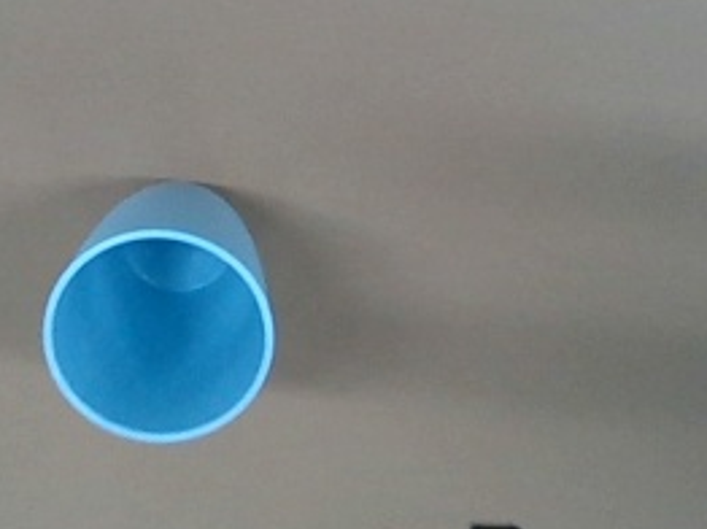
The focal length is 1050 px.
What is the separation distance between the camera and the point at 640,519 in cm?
51.2

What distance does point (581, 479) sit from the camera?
503 mm

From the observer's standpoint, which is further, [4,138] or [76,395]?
[4,138]

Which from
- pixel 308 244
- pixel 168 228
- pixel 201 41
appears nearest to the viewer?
pixel 168 228

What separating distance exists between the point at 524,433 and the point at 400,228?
0.11 metres

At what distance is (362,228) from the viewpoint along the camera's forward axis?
455 millimetres

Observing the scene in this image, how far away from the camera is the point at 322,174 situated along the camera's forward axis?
0.45 meters

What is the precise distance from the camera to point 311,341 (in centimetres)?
47.3

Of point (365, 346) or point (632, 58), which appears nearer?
point (632, 58)

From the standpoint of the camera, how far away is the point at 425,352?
0.48m

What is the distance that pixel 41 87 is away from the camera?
426mm

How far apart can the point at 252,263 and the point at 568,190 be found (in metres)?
0.15

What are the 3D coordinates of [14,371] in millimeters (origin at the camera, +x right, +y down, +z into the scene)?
(-156, 49, 472)

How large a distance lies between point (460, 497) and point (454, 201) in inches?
5.70

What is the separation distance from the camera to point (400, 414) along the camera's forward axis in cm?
48.8

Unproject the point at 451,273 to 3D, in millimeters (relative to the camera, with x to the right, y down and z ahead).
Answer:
(42, 3, 464)

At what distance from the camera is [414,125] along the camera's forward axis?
44.0 cm

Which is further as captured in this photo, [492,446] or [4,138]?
[492,446]

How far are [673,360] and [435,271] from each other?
0.373 ft

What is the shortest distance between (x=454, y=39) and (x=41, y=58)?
0.17 metres

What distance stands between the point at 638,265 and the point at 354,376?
0.13 m

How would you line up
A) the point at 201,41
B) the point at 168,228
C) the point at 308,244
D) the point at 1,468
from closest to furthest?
1. the point at 168,228
2. the point at 201,41
3. the point at 308,244
4. the point at 1,468

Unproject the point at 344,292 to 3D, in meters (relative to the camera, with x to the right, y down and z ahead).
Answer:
(-0.005, 0.012, 0.465)
